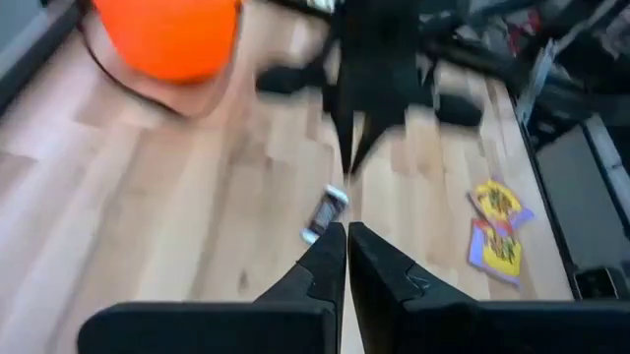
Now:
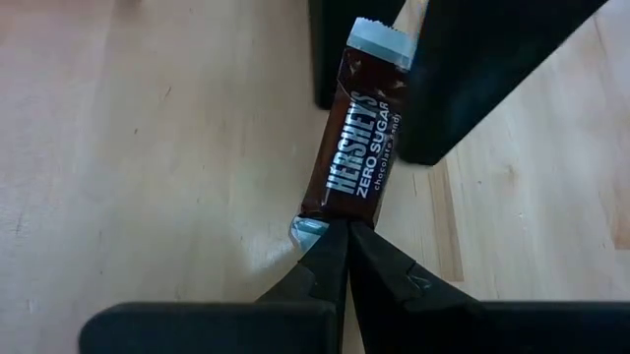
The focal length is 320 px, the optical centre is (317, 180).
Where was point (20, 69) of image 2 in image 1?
[250, 201]
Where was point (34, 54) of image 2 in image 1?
[253, 198]
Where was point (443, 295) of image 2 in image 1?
on the gripper
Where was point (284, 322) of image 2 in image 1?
on the gripper
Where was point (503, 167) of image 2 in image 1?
hidden
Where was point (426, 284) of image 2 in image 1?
on the gripper
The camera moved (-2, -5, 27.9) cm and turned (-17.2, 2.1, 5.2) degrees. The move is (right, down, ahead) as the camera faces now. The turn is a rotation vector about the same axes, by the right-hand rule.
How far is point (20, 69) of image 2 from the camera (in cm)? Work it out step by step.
Same point in image 1: (250, 201)
Lens distortion: small
With the camera's turn undone = (250, 201) rotated by (17.2, -2.1, -5.2) degrees = (234, 110)
Shift in x = 234 - 20 = 214 px
Pixels from centre = 234 - 317 = -83 px
Depth = (focal length * move right - pixels from centre * move ahead) / shift = (320 * (-2) - (-83) * 27.9) / 214 = (-640 - (-2315.7)) / 214 = 1675.7 / 214 = 7.8 cm
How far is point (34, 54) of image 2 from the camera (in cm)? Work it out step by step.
Same point in image 1: (253, 198)
Lens distortion: small
With the camera's turn undone = (253, 198) rotated by (17.2, -2.1, -5.2) degrees = (236, 107)
Shift in x = 236 - 34 = 202 px
Pixels from centre = 236 - 317 = -81 px
Depth = (focal length * move right - pixels from centre * move ahead) / shift = (320 * (-2) - (-81) * 27.9) / 202 = (-640 - (-2259.9)) / 202 = 1619.9 / 202 = 8.0 cm
